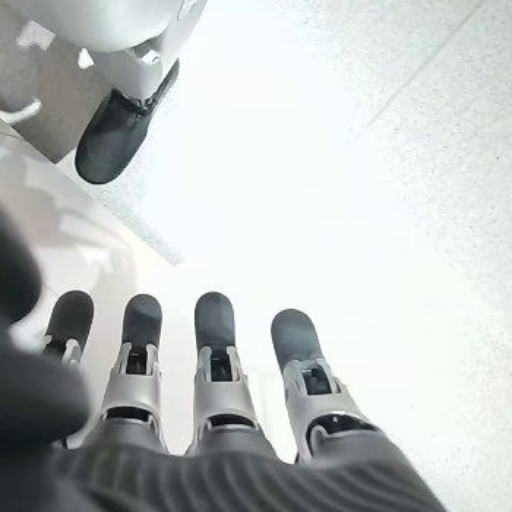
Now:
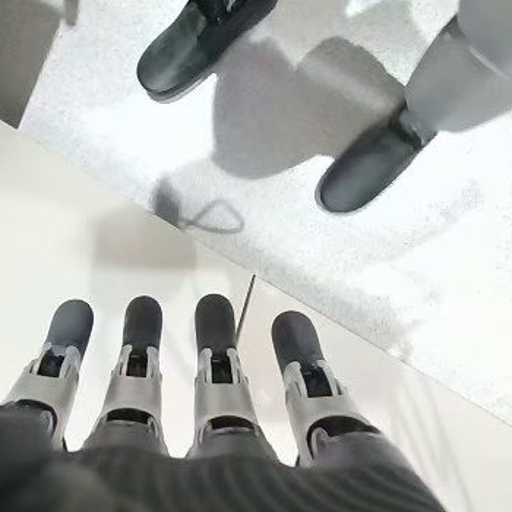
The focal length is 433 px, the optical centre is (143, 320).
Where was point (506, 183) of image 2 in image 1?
[265, 122]
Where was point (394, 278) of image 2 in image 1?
[167, 194]
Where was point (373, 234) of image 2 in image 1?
[154, 147]
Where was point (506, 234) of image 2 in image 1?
[260, 170]
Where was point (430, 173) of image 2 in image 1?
[208, 98]
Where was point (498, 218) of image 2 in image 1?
[255, 154]
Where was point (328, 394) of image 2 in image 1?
on the gripper
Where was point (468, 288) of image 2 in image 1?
[226, 215]
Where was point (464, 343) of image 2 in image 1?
[218, 265]
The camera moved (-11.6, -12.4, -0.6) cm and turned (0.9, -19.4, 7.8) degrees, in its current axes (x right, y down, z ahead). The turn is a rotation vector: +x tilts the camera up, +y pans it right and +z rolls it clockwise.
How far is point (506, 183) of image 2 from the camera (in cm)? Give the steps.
In image 1: (265, 122)
Lens distortion: small
Without the rotation = (265, 122) rotated by (-0.9, 19.4, -7.8) degrees = (410, 71)
Shift in y = 71 − 183 = -112 px
Pixels from centre = 71 − 320 = -249 px
Depth = (focal length × move down − pixels from centre × move ahead) / shift = (433 × (-12.4) − (-249) × (-0.6)) / (-112) = (-5369.2 − 149.4) / (-112) = -5518.6 / (-112) = 49.3 cm
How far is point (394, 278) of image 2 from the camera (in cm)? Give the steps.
In image 1: (167, 194)
Lens distortion: small
Without the rotation = (167, 194) rotated by (-0.9, 19.4, -7.8) degrees = (303, 180)
Shift in y = 180 − 278 = -98 px
Pixels from centre = 180 − 320 = -140 px
Depth = (focal length × move down − pixels from centre × move ahead) / shift = (433 × (-12.4) − (-140) × (-0.6)) / (-98) = (-5369.2 − 84) / (-98) = -5453.2 / (-98) = 55.6 cm
